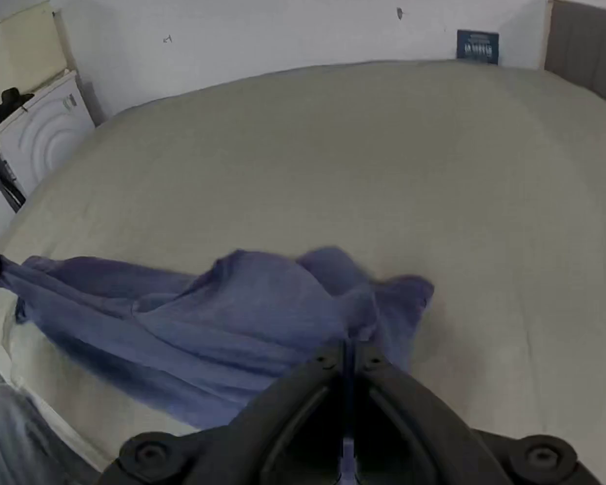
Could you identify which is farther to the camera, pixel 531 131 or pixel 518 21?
pixel 518 21

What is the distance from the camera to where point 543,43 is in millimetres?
581

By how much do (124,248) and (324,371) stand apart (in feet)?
1.340

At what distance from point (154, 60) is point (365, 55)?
97.2 centimetres

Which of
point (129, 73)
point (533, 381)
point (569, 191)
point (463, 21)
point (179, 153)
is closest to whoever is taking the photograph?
point (533, 381)

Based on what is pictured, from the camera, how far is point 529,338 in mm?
175

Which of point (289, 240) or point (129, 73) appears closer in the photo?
point (289, 240)

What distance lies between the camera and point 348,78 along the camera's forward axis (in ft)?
2.335

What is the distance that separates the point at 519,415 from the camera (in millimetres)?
142

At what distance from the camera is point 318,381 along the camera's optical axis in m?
0.080

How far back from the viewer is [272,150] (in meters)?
0.463

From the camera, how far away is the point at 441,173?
0.331 m

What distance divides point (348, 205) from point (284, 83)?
0.661m

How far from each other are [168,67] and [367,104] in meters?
1.059

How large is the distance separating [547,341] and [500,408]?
0.248ft

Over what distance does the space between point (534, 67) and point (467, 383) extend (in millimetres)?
1260

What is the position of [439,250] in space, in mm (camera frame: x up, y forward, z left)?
(-9, 258, -138)

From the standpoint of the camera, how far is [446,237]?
0.264m

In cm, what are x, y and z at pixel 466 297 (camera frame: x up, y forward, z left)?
(-5.3, 21.8, -14.5)

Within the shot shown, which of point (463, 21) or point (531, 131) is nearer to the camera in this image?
point (531, 131)

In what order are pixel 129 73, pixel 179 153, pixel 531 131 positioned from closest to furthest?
pixel 531 131 < pixel 179 153 < pixel 129 73

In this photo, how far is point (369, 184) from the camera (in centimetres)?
34.6

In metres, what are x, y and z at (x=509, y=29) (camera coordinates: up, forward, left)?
(0.818, 0.629, -0.750)
